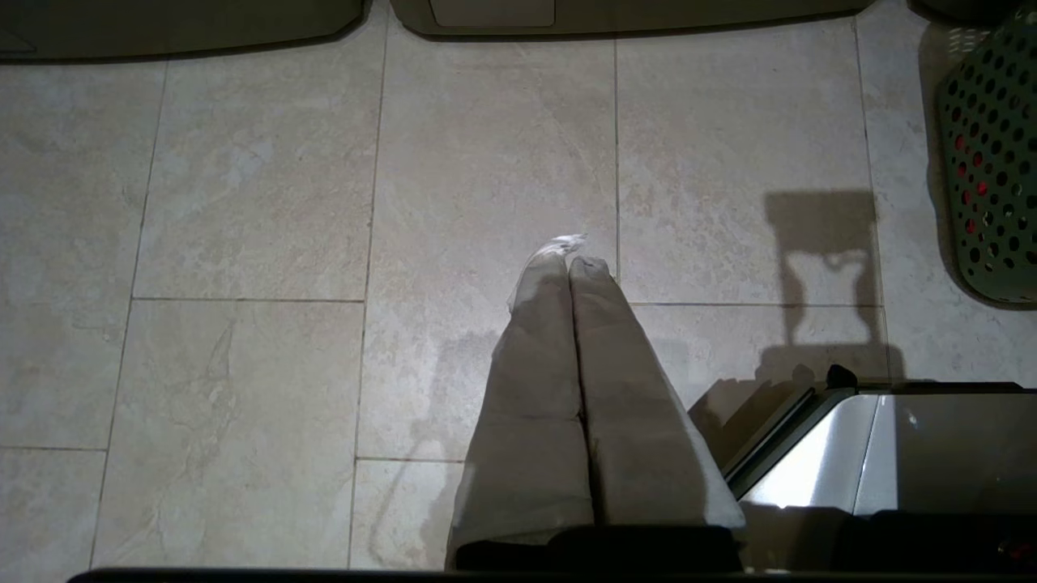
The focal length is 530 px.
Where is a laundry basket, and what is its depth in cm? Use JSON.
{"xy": [992, 162], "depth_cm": 59.1}
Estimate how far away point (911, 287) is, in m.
0.668
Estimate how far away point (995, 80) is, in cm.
59.2
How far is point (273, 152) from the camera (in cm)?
74.9
